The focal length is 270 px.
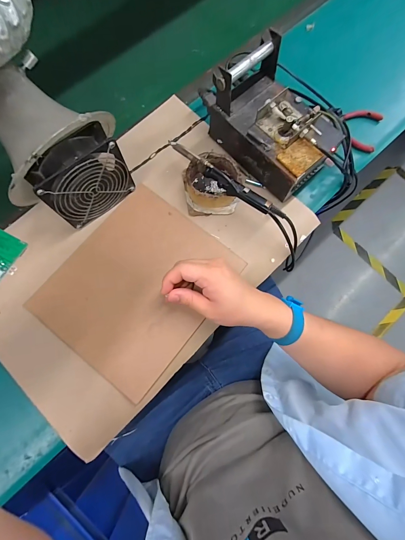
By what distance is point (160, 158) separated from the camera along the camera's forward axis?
0.458 metres

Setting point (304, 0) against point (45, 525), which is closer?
point (304, 0)

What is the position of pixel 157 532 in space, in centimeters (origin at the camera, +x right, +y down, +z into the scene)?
(-4.4, 25.4, 25.8)

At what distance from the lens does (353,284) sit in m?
1.203

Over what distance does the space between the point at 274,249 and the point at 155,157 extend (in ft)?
0.838

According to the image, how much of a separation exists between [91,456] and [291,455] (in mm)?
268

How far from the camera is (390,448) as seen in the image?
0.751ft

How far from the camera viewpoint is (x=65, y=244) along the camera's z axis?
42.8 centimetres

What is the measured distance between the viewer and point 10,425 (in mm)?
373

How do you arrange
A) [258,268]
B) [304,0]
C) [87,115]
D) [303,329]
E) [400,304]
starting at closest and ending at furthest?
[87,115], [303,329], [258,268], [304,0], [400,304]

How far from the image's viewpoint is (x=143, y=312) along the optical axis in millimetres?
395

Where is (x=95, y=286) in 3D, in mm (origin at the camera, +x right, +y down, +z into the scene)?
(-157, 24, 391)

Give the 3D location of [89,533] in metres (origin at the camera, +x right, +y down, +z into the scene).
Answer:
(-0.279, 0.652, 0.657)

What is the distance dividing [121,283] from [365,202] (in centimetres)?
139.0

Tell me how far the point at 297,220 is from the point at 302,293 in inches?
35.79

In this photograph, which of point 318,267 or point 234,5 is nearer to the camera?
point 234,5

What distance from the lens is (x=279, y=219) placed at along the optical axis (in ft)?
1.254

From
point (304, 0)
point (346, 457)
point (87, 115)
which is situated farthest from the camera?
point (304, 0)

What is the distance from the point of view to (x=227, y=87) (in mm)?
364

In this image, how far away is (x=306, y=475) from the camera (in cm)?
24.8

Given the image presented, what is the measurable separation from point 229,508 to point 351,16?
87.7 centimetres

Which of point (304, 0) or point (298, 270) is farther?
point (298, 270)

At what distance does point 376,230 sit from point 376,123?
1.085 m
